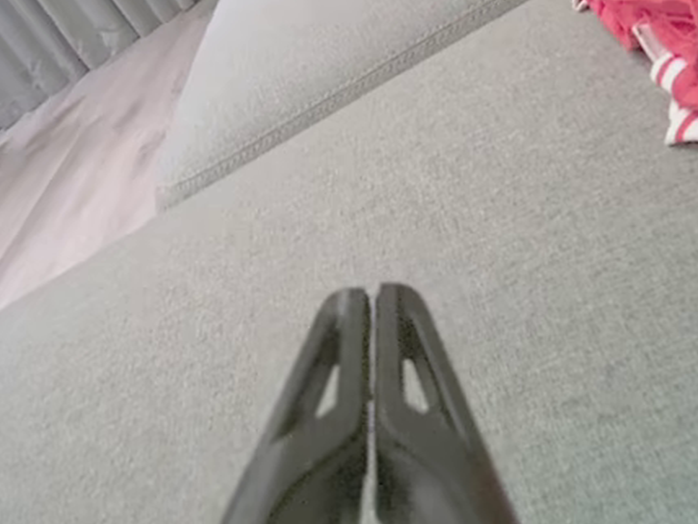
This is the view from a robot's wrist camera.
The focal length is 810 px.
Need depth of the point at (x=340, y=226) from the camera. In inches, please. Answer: Roughly 12.9in from the viewpoint.
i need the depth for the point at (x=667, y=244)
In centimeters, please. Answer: I'd say 22.2cm.
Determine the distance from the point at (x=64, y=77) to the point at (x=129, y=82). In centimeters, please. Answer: Around 101.7cm.
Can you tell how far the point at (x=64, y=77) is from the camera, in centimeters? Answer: About 386.1cm.
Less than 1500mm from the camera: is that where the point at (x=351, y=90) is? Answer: Yes
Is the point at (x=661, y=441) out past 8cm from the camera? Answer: Yes
